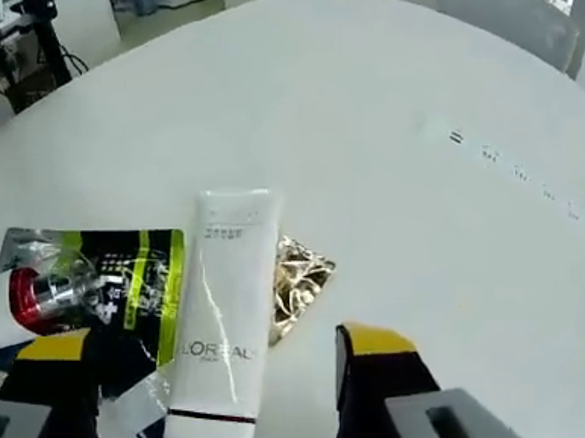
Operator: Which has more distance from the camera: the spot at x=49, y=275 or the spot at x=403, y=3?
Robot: the spot at x=403, y=3
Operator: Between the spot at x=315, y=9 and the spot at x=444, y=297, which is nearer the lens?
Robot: the spot at x=444, y=297
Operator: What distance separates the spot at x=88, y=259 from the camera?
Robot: about 7.3 inches
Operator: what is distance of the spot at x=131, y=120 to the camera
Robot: about 11.4 inches
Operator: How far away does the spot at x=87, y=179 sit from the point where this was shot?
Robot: about 9.3 inches
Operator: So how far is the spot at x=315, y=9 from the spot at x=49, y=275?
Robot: about 24.9 inches
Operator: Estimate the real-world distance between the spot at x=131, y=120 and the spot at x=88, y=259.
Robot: about 6.8 inches
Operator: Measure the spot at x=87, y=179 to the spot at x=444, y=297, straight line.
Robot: about 11.7 inches
